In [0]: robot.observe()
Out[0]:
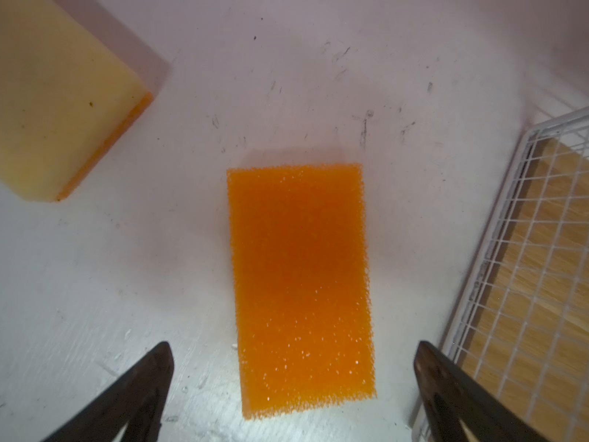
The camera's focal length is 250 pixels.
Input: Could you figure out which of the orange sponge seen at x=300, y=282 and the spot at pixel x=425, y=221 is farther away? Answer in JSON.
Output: {"value": "spot at pixel x=425, y=221"}
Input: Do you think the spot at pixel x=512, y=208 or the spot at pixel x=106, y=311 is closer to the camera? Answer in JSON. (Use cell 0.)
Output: {"value": "spot at pixel x=106, y=311"}
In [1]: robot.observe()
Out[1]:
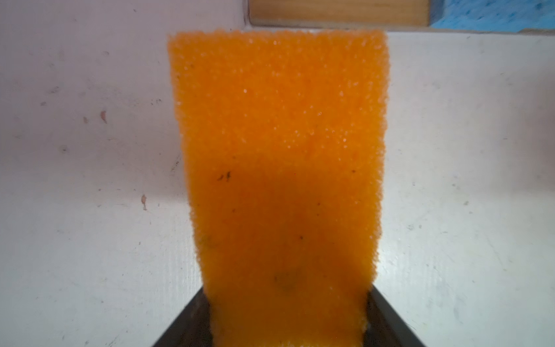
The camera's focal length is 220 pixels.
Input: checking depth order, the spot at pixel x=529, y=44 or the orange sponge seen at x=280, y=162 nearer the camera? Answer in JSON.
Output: {"value": "orange sponge seen at x=280, y=162"}
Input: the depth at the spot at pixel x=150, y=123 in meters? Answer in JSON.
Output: {"value_m": 0.167}
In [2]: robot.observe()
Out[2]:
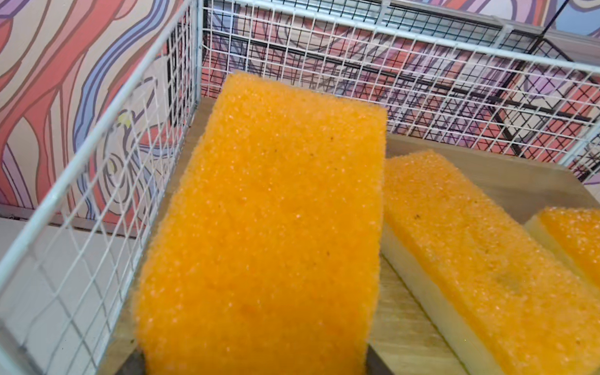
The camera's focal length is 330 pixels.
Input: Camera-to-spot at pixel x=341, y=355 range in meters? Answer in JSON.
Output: {"value_m": 0.082}
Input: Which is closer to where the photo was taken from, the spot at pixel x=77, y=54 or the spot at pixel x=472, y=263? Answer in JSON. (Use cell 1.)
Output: {"value": "spot at pixel x=77, y=54"}
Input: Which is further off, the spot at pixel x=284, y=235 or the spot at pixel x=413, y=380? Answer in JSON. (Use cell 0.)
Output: {"value": "spot at pixel x=413, y=380"}
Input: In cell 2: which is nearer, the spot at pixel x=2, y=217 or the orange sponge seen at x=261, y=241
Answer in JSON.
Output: {"value": "orange sponge seen at x=261, y=241"}
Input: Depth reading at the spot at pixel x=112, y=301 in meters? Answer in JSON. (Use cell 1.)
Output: {"value_m": 0.179}
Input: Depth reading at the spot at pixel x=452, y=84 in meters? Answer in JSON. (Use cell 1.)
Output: {"value_m": 0.177}
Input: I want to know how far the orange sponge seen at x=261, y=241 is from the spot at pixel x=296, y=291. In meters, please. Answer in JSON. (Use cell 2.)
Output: {"value_m": 0.015}
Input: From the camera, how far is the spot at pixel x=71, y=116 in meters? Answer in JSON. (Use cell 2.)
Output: {"value_m": 0.470}
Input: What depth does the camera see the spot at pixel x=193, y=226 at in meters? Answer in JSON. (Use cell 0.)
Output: {"value_m": 0.135}
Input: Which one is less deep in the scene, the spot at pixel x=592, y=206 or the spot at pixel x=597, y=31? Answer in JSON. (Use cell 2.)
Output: {"value": "spot at pixel x=592, y=206"}
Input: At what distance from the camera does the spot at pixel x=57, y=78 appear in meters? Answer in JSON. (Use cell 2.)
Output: {"value_m": 0.428}
